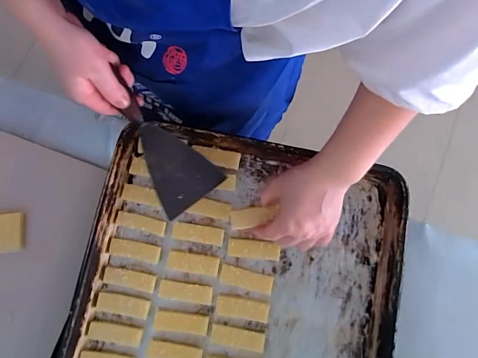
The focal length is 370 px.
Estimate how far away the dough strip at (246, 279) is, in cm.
51.0
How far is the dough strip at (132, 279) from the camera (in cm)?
50.6
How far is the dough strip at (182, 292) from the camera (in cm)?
50.4
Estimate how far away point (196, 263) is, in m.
0.507
